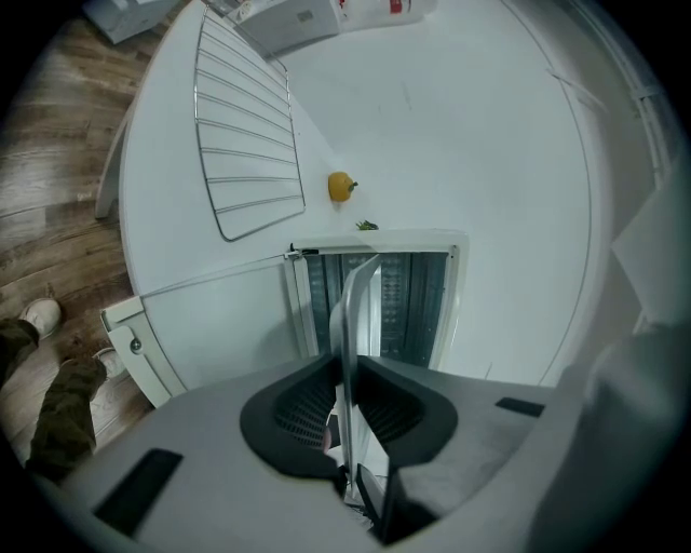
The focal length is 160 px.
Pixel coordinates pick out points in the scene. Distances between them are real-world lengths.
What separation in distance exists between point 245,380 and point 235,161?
0.209 m

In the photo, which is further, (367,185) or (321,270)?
(367,185)

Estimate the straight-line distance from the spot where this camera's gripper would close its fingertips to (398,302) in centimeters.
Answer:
40.5

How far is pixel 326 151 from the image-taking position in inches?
17.48

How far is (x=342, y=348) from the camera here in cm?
9.5

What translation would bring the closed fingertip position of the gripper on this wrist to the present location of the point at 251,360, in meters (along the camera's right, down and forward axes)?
(-0.121, 0.047, 0.059)

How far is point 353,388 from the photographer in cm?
9.5

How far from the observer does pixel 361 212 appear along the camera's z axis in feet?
1.909

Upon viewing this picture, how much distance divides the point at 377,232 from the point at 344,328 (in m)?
0.151

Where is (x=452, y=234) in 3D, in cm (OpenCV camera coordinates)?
(14.0, -5.5, 18.5)

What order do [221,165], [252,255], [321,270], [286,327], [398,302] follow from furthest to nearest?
[398,302]
[321,270]
[286,327]
[252,255]
[221,165]

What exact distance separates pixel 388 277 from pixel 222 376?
0.432m

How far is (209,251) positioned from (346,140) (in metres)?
0.642

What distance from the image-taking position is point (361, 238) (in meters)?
0.212

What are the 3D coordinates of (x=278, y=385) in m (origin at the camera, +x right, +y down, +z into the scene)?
(-0.031, 0.050, 0.064)

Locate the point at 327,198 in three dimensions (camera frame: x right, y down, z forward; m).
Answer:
(-0.051, -0.242, 0.469)

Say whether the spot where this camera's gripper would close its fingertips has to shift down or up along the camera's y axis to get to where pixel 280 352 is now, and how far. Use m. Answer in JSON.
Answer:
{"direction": "down", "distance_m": 0.063}

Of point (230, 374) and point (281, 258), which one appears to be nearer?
point (230, 374)

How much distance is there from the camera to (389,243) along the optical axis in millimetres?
208

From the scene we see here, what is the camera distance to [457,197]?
49.2cm

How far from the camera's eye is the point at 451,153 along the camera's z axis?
0.449 m

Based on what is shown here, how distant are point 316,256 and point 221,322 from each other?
0.611ft

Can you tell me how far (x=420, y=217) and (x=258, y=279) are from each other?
566mm

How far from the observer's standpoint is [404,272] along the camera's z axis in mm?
454

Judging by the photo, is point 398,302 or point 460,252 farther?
point 398,302

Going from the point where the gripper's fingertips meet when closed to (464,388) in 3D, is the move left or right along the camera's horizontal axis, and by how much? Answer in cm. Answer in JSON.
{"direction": "right", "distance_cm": 4.4}

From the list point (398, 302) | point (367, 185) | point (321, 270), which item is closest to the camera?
point (321, 270)
